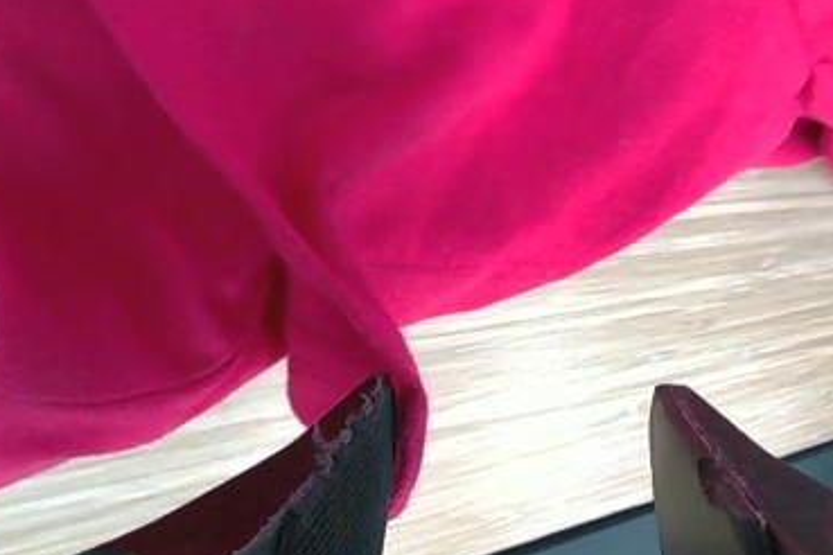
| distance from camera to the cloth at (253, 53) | 5.9 inches |
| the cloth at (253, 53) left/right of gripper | left |
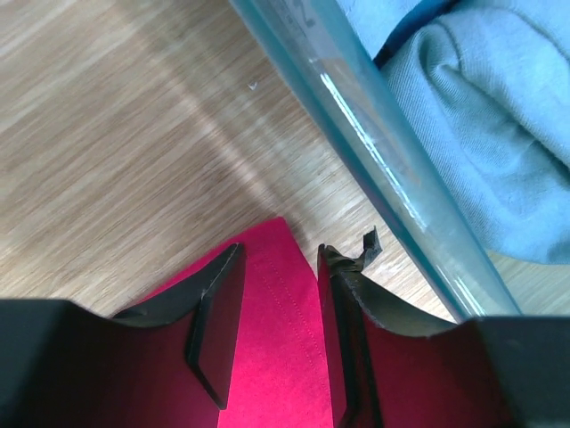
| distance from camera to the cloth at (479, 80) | 3.8 inches |
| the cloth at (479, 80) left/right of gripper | right |
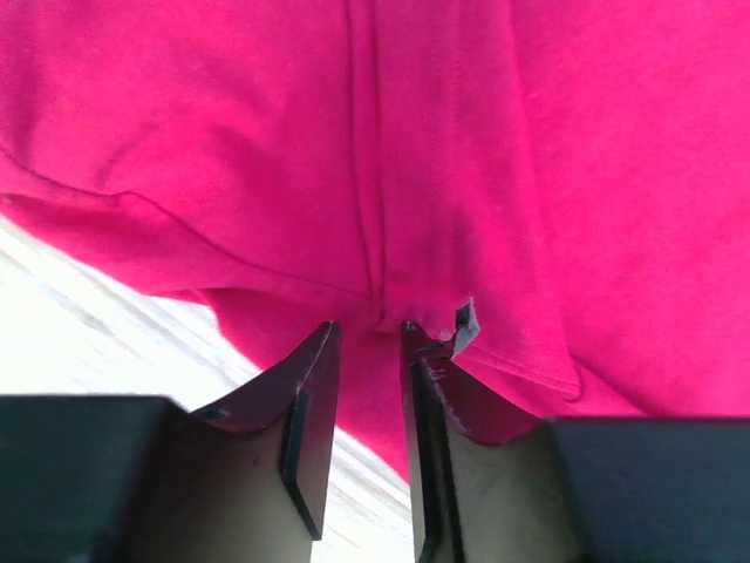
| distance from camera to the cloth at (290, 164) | 5.4 inches |
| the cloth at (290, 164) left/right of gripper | left |
